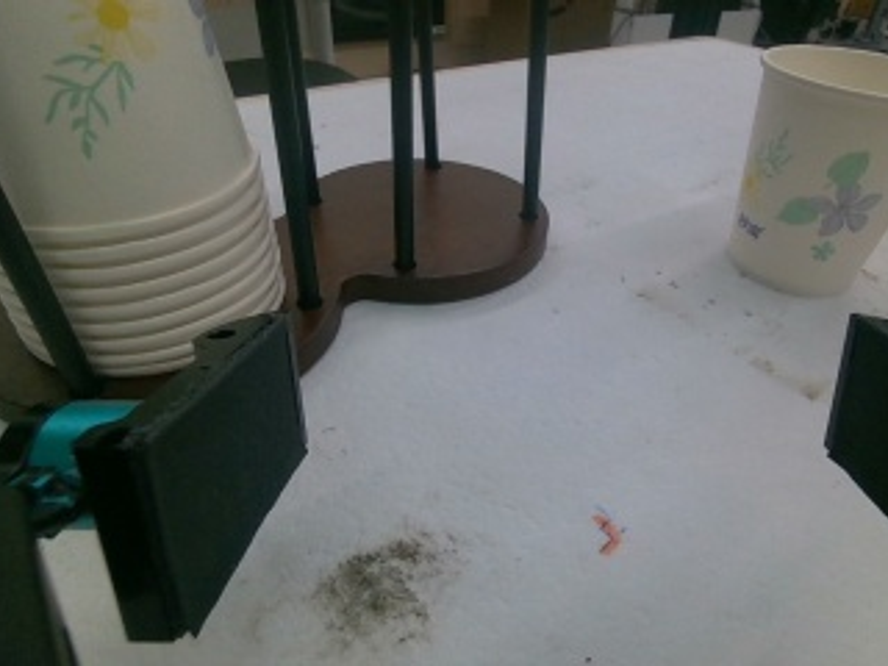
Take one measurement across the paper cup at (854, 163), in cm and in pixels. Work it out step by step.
Actual span ~ 9.3 cm
Opposite edges: (831, 292), (875, 54)
Apparent span = sqrt((875 - 831)**2 + (292 - 54)**2) = 242 px
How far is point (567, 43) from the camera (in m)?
2.507
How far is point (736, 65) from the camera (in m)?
0.570
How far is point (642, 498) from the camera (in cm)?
15.6
